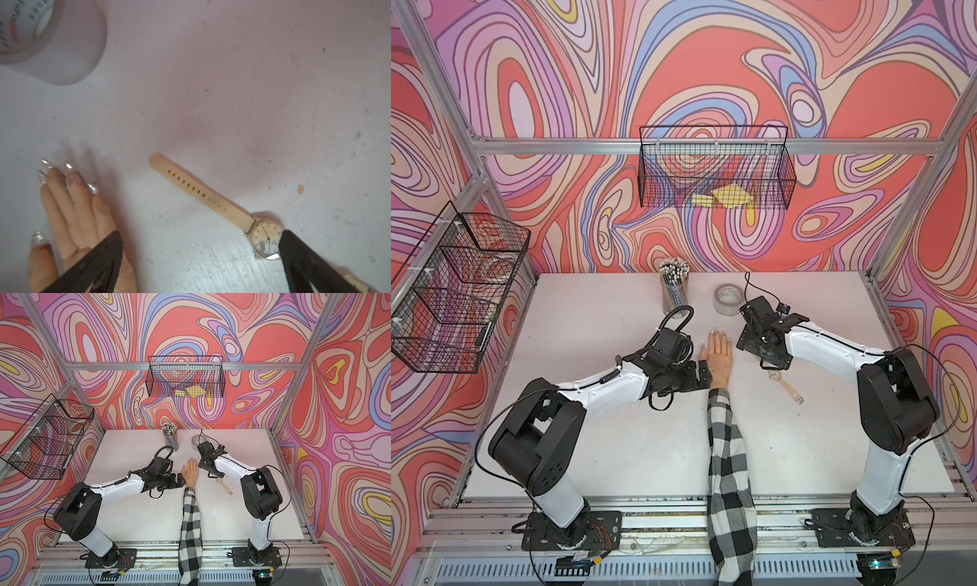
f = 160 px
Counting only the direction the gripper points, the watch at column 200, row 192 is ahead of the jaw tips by 6 cm.
